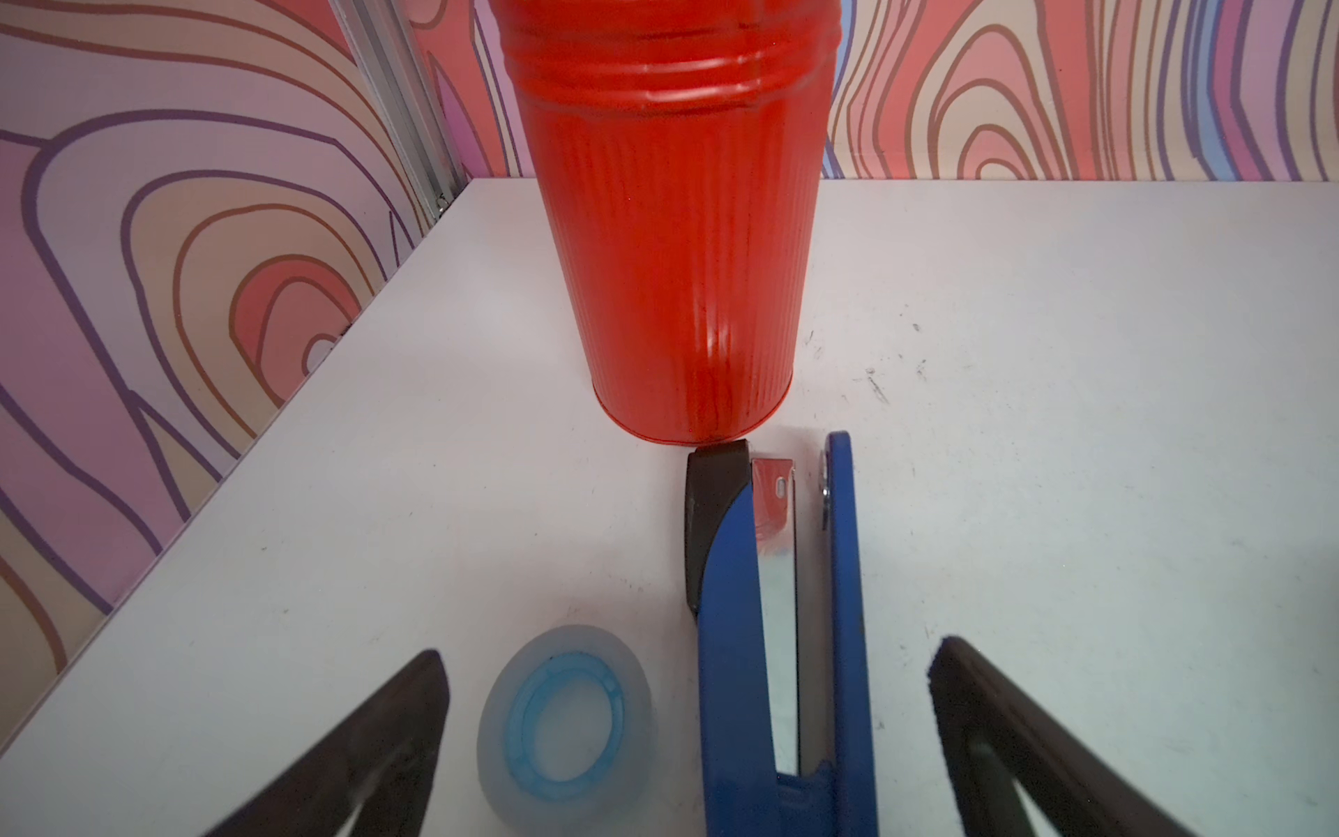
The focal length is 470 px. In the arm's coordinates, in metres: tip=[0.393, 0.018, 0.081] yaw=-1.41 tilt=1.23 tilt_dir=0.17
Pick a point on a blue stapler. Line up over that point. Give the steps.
Blue stapler: pixel (764, 800)
Going straight down, the gripper lands at: (677, 748)
Offset right in the image ≈ 0.022 m
Offset up in the image ≈ -0.015 m
Image right, in the arm's axes = (cos(yaw), sin(yaw)) = (cos(-1.41), sin(-1.41)) = (0.160, -0.987)
Image up, in the arm's axes = (-sin(yaw), cos(yaw)) = (0.987, 0.160)
Move = offset right * image right + offset up * image up = 0.022 * (0.160, -0.987) + (-0.015) * (0.987, 0.160) = (-0.011, -0.024) m
Goal = tip + move = (0.393, 0.018) + (-0.011, -0.024) = (0.382, -0.006) m
Distance to move = sqrt((-0.011)^2 + (-0.024)^2) = 0.026 m
Already lined up (within 0.02 m)? 0.026 >= 0.02, so no
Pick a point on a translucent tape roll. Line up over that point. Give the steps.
Translucent tape roll: pixel (569, 722)
Going straight down, the gripper lands at: (677, 748)
Offset right in the image ≈ -0.034 m
Offset up in the image ≈ 0.005 m
Image right, in the arm's axes = (cos(yaw), sin(yaw)) = (cos(-1.41), sin(-1.41)) = (0.160, -0.987)
Image up, in the arm's axes = (-sin(yaw), cos(yaw)) = (0.987, 0.160)
Move = offset right * image right + offset up * image up = -0.034 * (0.160, -0.987) + 0.005 * (0.987, 0.160) = (-0.001, 0.034) m
Goal = tip + move = (0.393, 0.018) + (-0.001, 0.034) = (0.392, 0.052) m
Distance to move = sqrt((-0.001)^2 + 0.034^2) = 0.034 m
Already lined up (within 0.02 m)? 0.034 >= 0.02, so no
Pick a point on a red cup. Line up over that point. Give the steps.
Red cup: pixel (671, 97)
Going straight down, the gripper lands at: (677, 748)
Offset right in the image ≈ 0.003 m
Offset up in the image ≈ 0.104 m
Image right, in the arm's axes = (cos(yaw), sin(yaw)) = (cos(-1.41), sin(-1.41)) = (0.160, -0.987)
Image up, in the arm's axes = (-sin(yaw), cos(yaw)) = (0.987, 0.160)
Move = offset right * image right + offset up * image up = 0.003 * (0.160, -0.987) + 0.104 * (0.987, 0.160) = (0.103, 0.014) m
Goal = tip + move = (0.393, 0.018) + (0.103, 0.014) = (0.496, 0.032) m
Distance to move = sqrt(0.103^2 + 0.014^2) = 0.104 m
Already lined up (within 0.02 m)? 0.104 >= 0.02, so no
